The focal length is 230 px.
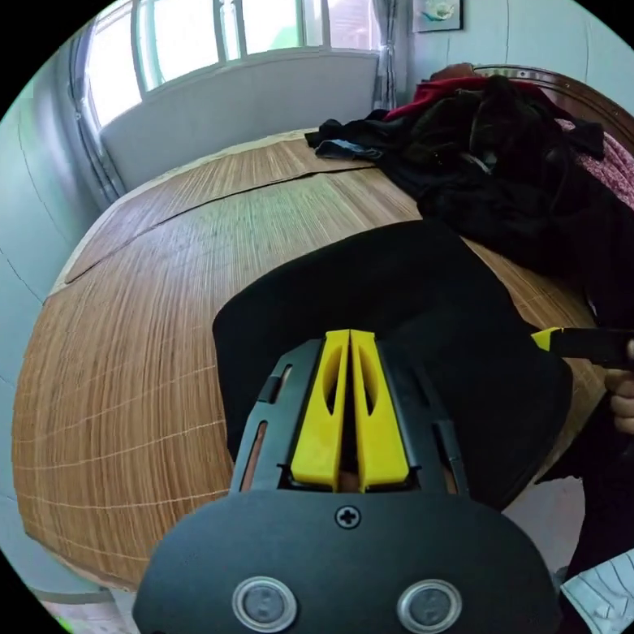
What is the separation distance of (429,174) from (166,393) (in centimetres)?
72.6

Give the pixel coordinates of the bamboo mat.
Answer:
(134,324)

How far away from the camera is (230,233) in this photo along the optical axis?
17.90 inches

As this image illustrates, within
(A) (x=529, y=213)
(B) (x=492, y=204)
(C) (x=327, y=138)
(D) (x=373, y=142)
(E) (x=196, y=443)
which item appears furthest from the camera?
(C) (x=327, y=138)

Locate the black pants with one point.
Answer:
(410, 324)

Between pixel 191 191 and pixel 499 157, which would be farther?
pixel 191 191

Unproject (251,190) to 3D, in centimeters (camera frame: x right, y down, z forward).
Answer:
(-19.3, -35.7, 59.0)

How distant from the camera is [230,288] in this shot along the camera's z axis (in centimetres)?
34.9

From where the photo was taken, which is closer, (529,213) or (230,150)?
(529,213)

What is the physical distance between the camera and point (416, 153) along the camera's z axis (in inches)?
20.95

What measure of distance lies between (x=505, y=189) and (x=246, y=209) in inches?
24.32

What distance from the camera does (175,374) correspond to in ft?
0.879

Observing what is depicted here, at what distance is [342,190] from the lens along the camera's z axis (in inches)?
20.40

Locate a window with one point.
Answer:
(231, 15)

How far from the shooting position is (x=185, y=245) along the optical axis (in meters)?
0.462

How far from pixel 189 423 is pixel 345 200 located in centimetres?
50.1

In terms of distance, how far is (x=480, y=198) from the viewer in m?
0.389

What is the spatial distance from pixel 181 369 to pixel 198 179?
0.896 metres

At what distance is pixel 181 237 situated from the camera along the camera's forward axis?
0.492 m

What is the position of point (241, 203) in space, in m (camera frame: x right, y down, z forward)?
(-0.200, -0.292, 0.544)
